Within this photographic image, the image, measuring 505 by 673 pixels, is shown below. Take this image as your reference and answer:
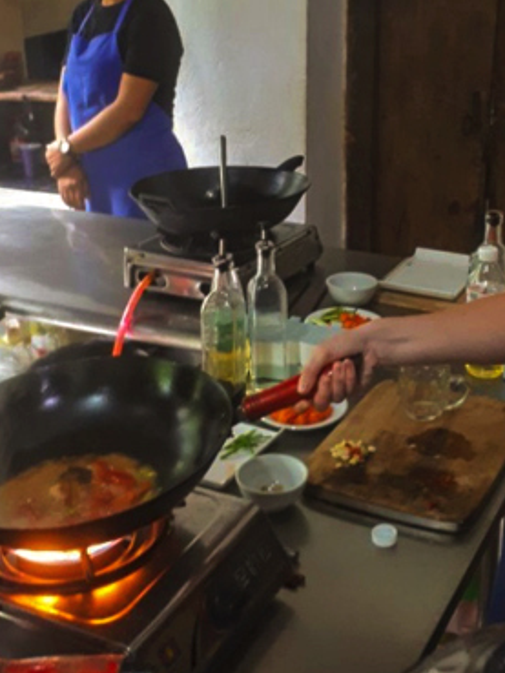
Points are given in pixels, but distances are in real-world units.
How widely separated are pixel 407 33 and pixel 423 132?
39 centimetres

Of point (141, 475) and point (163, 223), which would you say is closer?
point (141, 475)

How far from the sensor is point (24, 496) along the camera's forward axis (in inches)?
48.0

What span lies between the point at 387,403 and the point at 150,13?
1711 millimetres

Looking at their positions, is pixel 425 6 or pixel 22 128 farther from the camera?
pixel 22 128

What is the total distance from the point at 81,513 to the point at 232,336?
1.87ft

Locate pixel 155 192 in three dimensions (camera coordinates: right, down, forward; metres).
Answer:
(-0.22, -0.33, 2.19)

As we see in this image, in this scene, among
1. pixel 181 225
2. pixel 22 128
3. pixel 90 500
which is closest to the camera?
pixel 90 500

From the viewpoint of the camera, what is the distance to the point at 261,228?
6.39ft

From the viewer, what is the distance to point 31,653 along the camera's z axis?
3.69 feet

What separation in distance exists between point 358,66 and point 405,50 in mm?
194

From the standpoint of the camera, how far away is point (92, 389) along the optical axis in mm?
1383

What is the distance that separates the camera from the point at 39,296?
2203 mm

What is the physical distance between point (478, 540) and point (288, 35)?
7.96 ft

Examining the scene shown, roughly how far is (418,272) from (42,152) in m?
2.62

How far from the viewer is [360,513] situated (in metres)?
1.44

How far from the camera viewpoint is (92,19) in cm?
304

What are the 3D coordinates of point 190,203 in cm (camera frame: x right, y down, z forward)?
(-14, -31, 219)

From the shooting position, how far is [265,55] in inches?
136

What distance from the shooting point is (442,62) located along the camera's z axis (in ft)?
11.5

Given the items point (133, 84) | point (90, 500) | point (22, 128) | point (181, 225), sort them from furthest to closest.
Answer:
point (22, 128)
point (133, 84)
point (181, 225)
point (90, 500)

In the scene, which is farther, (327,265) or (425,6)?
(425,6)

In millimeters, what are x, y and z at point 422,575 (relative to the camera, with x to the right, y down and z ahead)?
(227, 315, 1322)
